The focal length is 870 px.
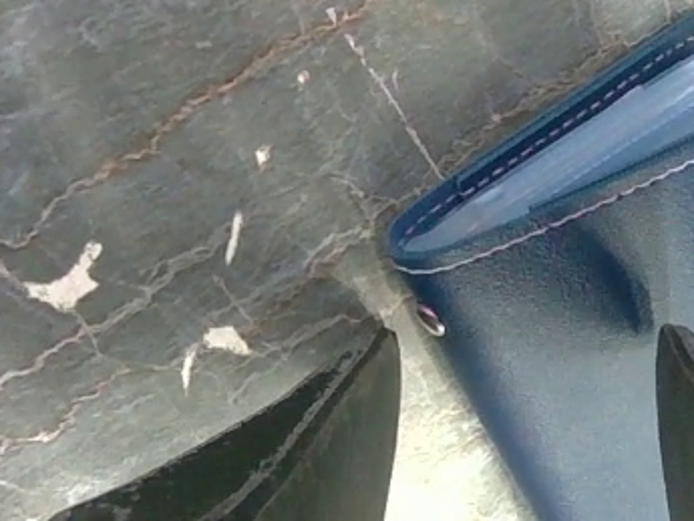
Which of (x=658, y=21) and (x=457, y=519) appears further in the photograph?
(x=457, y=519)

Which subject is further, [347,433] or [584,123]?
[584,123]

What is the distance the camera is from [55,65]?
0.378 ft

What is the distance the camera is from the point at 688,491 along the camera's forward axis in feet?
0.35

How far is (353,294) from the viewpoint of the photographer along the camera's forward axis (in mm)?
147

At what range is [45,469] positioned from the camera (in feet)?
0.46

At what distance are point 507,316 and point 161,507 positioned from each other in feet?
0.24

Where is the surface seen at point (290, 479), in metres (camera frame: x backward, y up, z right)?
(-0.088, -0.021, -0.005)

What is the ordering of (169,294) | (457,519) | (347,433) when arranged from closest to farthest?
(347,433)
(169,294)
(457,519)

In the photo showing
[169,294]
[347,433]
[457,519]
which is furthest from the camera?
[457,519]

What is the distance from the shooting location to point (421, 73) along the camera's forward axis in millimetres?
134

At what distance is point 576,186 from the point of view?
13.7 centimetres

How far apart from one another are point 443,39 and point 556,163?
0.091ft

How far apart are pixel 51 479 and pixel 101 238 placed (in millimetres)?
39

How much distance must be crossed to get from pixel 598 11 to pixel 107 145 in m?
0.08

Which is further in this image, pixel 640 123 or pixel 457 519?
pixel 457 519

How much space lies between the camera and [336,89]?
13.0cm

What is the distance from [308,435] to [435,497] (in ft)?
0.28

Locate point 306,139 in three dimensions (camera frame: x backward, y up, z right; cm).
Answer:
(-13.2, 1.8, -0.5)

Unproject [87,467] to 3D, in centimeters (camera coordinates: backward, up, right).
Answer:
(-14.2, -3.1, -3.8)

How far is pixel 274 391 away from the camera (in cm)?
15.0

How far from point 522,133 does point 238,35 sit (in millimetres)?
50

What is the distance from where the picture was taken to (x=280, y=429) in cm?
10.2
